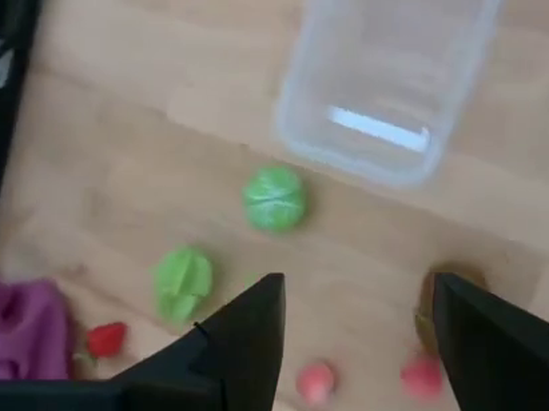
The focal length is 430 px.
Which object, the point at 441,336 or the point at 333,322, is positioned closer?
the point at 441,336

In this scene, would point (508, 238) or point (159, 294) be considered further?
point (159, 294)

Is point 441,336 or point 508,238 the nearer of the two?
point 441,336

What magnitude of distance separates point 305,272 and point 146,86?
24.1cm

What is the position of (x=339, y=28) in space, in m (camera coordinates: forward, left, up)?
(0.343, -0.053, 0.141)

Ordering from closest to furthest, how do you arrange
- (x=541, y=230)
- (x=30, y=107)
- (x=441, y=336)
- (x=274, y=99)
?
1. (x=441, y=336)
2. (x=541, y=230)
3. (x=274, y=99)
4. (x=30, y=107)

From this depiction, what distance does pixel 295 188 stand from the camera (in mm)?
331

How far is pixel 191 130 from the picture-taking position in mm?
411

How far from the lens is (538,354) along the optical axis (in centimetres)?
6.0

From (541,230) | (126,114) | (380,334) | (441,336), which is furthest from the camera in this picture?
(126,114)

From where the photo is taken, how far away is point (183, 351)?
6.6 cm

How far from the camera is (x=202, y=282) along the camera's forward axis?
1.214 ft

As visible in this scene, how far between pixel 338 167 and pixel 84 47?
1.025ft

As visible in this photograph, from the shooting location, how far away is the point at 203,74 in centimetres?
40.5

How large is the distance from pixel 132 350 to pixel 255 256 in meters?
0.17

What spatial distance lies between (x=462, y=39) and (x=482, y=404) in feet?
0.95

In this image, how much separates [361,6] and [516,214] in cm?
19.6

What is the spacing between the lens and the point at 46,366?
1.472ft

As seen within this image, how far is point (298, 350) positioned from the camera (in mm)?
359

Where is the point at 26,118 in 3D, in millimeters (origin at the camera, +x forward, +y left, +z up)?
(518, 279, 98)

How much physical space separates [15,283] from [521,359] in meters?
0.54

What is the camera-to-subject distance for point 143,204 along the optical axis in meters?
0.44

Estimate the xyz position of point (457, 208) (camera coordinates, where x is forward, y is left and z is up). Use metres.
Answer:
(0.301, -0.133, -0.002)
